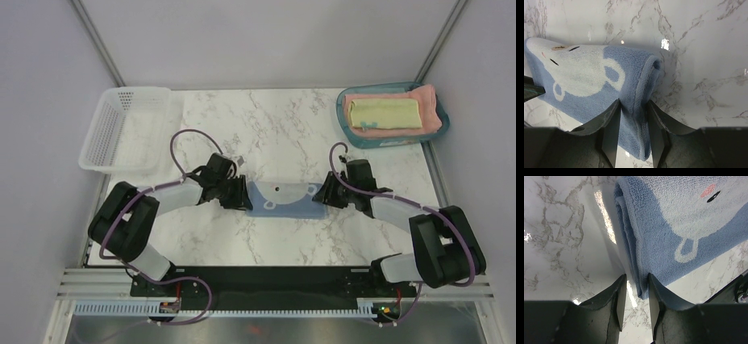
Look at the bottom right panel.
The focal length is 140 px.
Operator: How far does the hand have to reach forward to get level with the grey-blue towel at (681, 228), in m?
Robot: 0.035 m in the pointing direction.
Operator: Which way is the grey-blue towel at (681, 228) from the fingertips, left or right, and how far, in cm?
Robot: Estimate: 4.7 cm to the right.
